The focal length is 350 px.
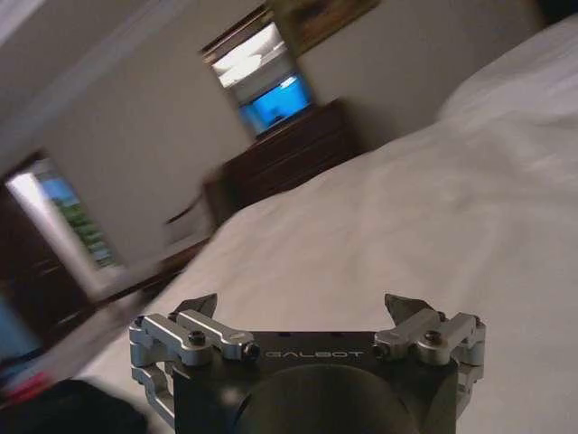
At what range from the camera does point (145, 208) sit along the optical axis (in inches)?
155.90

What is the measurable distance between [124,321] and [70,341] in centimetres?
90.4

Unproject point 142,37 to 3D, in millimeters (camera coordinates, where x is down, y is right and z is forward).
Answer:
(-1731, -1357, 3328)

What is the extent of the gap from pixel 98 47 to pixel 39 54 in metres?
0.540

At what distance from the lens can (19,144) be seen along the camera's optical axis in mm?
4024

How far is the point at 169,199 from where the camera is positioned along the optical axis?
12.645 feet

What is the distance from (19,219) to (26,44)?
237.1 cm

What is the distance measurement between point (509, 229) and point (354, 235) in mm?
263

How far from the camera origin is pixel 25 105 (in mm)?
3731

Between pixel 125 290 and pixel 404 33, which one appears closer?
pixel 404 33

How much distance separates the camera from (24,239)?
168.40 inches

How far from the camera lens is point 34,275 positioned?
4.231m

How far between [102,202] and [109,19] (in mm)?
1932

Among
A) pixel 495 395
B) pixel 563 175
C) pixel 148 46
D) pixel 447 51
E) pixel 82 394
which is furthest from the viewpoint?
pixel 148 46

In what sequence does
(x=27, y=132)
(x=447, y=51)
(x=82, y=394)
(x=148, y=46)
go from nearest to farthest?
(x=82, y=394) → (x=447, y=51) → (x=148, y=46) → (x=27, y=132)

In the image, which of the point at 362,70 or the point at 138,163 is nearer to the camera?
the point at 362,70

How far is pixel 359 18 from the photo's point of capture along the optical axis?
9.560ft

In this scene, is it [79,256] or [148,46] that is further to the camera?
[79,256]

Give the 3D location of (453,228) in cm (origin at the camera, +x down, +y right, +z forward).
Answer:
(1.2, 22.9, 47.7)

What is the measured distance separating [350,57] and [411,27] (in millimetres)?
522

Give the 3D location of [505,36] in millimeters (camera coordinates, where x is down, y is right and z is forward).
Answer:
(-1435, 1725, 2744)

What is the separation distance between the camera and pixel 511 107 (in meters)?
0.772

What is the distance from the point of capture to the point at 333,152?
285.6 cm
